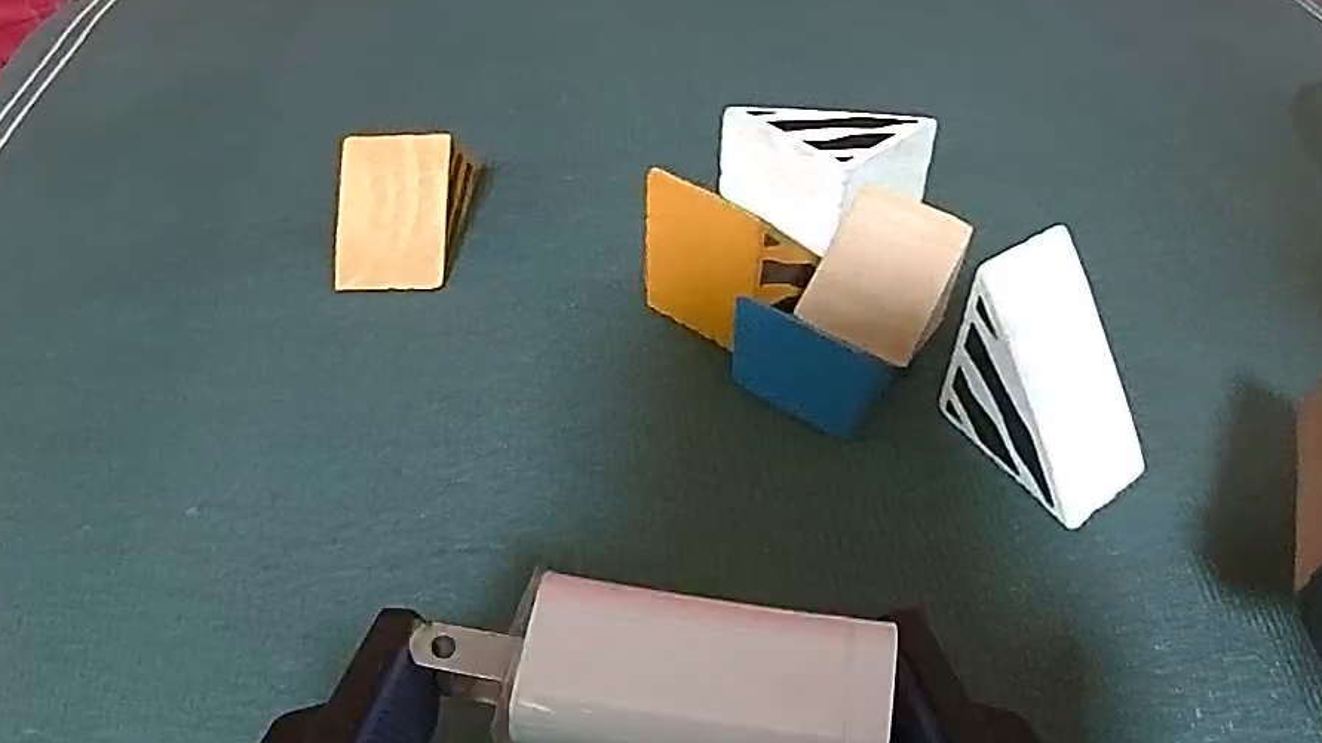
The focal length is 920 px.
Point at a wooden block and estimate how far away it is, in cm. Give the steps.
Position in the image: (408, 192)
Edge pixels: (337, 212), (468, 212)
Apparent size = 468 - 337 = 131 px
True size ≈ 3.5 cm
Distance from the camera = focal length · true size / apparent size = 920 · 3.5 / 131 = 24.6 cm
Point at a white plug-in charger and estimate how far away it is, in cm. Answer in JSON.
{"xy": [615, 687], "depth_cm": 9.4}
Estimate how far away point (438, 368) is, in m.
0.21
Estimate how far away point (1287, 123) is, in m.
0.31
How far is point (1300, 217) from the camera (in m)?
0.26
